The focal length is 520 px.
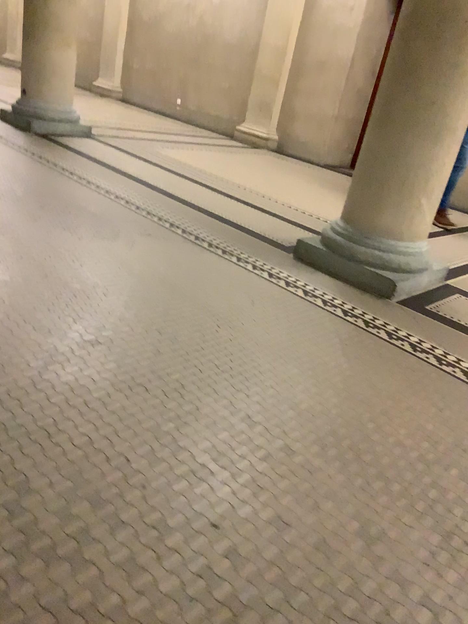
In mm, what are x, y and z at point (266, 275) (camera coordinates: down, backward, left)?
(-167, -2916, -183)

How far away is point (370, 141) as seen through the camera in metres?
2.96

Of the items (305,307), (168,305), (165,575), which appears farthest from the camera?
(305,307)

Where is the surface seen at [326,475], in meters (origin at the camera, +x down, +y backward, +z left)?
(0.48, -1.47, -0.27)

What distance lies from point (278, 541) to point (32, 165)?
3923 mm

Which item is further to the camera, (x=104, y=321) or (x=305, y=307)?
(x=305, y=307)

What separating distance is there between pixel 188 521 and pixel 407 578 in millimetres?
526

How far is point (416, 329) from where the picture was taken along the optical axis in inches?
103

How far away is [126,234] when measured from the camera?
3.14 m

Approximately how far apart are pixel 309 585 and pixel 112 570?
1.39ft

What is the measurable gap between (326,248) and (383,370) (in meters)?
1.23

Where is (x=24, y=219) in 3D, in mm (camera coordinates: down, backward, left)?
(-506, -3057, 1230)

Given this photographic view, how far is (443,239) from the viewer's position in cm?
428

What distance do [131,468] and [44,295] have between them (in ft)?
3.50

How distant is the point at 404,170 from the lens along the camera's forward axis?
2.86 meters

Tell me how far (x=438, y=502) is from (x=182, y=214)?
110 inches

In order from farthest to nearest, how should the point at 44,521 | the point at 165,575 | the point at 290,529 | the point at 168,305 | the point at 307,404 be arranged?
the point at 168,305 > the point at 307,404 > the point at 290,529 > the point at 44,521 > the point at 165,575

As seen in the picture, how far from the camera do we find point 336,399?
1.86 metres

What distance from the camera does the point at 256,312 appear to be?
7.95 ft

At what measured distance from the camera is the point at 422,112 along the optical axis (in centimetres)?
275

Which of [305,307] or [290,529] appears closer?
[290,529]

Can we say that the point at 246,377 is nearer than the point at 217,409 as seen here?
No

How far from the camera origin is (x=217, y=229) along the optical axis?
360cm
